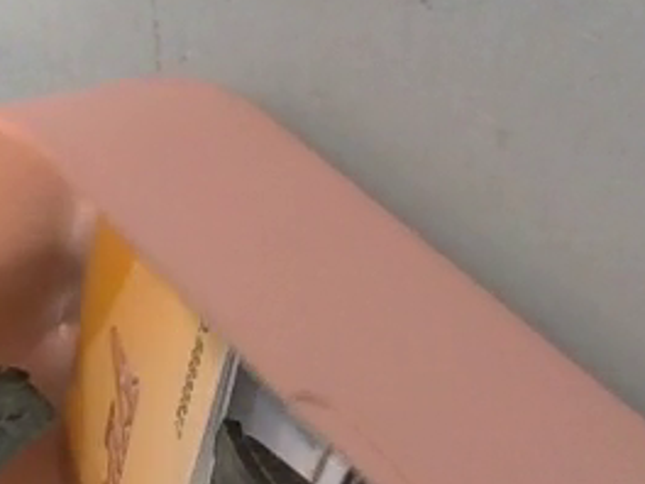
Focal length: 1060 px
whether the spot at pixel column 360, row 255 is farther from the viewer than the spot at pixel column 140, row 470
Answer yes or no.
no
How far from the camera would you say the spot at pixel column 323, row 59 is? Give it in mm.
160 millimeters
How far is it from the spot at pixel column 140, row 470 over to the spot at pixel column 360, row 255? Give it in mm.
59 millimeters
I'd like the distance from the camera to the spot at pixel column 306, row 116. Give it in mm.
164 millimeters
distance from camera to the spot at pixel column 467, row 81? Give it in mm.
145 millimeters
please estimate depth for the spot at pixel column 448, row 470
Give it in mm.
111 millimeters
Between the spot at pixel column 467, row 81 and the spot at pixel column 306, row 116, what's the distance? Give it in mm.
28 millimeters
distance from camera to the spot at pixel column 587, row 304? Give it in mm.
142 millimeters
